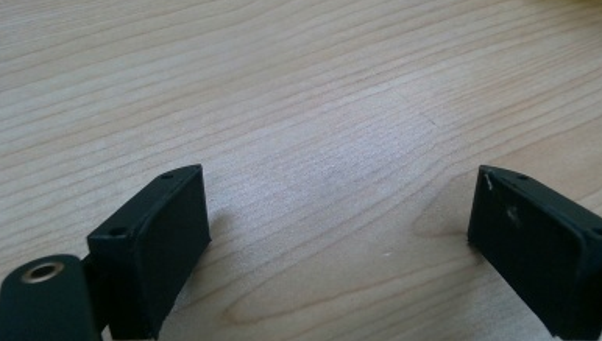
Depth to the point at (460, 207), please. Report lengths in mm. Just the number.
106
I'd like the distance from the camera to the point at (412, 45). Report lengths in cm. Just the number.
13.7
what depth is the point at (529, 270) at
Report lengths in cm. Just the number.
7.0
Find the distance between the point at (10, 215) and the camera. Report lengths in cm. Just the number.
10.6
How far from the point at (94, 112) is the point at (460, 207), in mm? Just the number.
131
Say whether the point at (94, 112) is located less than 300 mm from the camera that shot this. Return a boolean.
true
